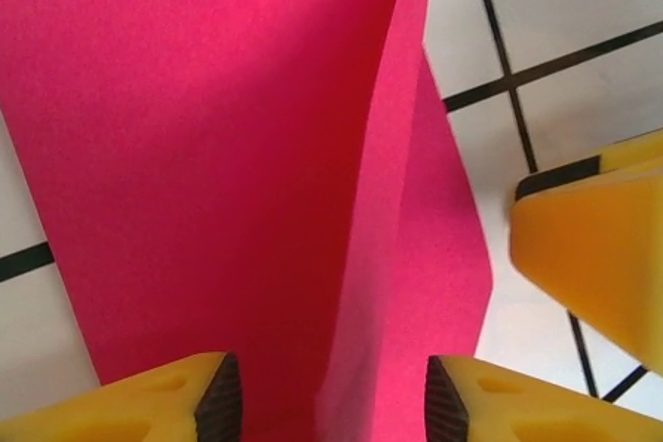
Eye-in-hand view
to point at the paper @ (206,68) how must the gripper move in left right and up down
2.5 centimetres left, 3.8 centimetres up
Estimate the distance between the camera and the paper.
11.6 centimetres
